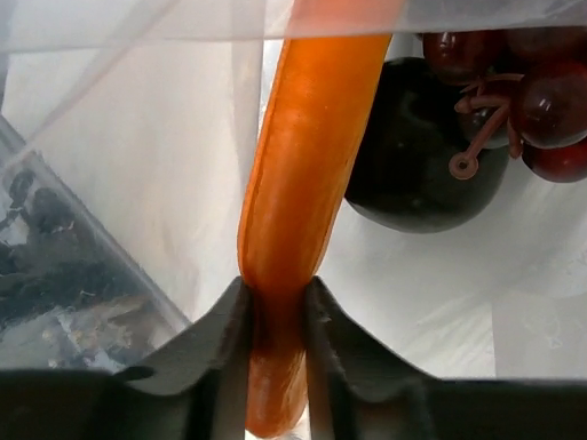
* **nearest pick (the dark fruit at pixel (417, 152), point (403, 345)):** the dark fruit at pixel (417, 152)
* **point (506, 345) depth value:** 0.182 m
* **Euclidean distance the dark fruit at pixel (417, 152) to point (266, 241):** 0.066 m
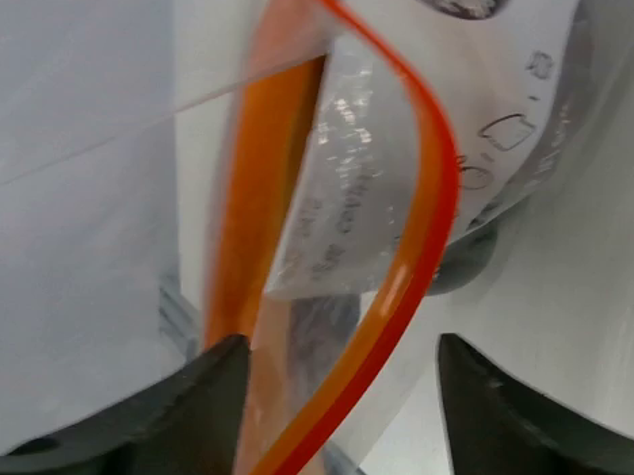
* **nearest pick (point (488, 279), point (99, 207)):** point (488, 279)
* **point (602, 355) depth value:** 0.175 m
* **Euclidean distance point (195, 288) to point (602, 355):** 0.439 m
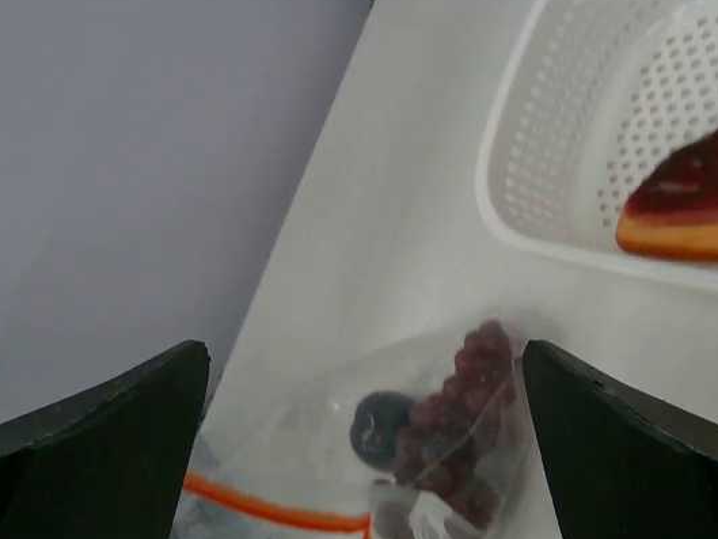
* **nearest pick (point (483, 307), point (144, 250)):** point (483, 307)
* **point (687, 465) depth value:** 0.071 m
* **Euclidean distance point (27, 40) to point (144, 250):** 0.280 m
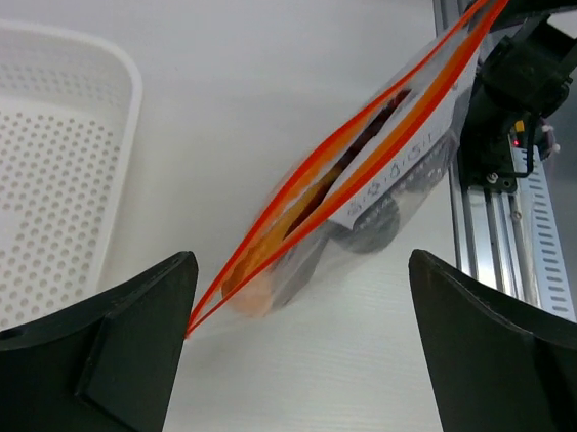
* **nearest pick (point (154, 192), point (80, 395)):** point (80, 395)
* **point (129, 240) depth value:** 0.389 m
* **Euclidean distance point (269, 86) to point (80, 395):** 0.463 m
